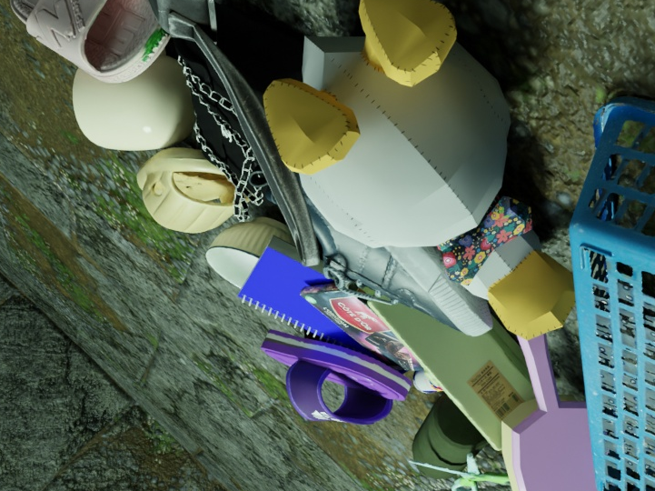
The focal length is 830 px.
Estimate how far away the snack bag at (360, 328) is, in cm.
84.4
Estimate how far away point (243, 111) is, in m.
0.657
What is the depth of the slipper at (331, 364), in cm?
99.0
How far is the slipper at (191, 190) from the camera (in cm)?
90.4
